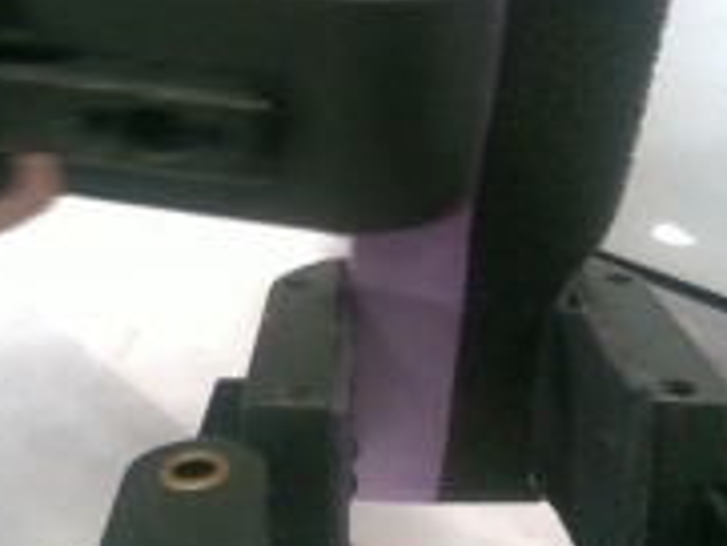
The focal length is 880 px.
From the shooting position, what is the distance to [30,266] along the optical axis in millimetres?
301

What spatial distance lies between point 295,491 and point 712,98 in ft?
0.489

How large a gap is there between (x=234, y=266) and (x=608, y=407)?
206mm

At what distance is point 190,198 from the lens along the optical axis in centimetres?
7.3

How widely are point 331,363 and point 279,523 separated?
0.049 feet

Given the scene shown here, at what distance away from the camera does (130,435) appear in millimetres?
232

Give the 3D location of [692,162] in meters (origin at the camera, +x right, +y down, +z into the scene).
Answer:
(0.072, -0.024, 0.189)

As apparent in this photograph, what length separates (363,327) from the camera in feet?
0.315

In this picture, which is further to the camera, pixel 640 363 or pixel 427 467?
pixel 427 467

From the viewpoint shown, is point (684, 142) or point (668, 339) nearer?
point (668, 339)

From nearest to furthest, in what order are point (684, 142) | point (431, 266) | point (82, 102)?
point (82, 102)
point (431, 266)
point (684, 142)

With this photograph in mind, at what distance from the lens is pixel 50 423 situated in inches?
9.54

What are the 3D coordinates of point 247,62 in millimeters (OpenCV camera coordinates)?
(-9, -17, 69)

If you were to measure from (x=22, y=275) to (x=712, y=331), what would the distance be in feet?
0.720

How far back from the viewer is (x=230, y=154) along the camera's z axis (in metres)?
0.070

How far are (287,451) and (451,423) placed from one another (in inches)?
1.18

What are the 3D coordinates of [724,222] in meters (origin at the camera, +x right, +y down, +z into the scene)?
(0.077, -0.011, 0.185)

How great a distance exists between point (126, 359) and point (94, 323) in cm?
2.3

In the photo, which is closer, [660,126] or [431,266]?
[431,266]

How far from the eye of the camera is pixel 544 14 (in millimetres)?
72

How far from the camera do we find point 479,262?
0.089 meters

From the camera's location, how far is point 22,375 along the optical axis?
0.853 feet

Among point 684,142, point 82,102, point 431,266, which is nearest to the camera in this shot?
point 82,102
